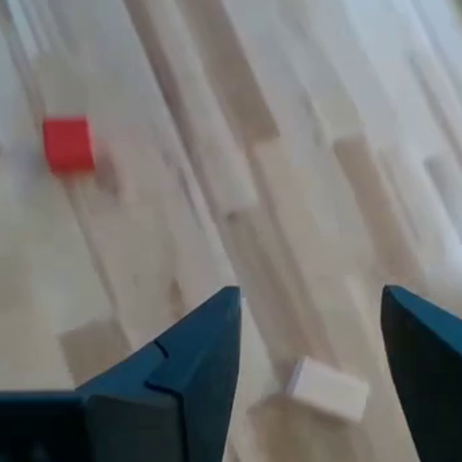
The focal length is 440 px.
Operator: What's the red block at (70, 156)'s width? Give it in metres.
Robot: The red block at (70, 156): about 0.029m.
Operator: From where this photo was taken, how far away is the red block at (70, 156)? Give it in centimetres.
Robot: Roughly 29.9cm.
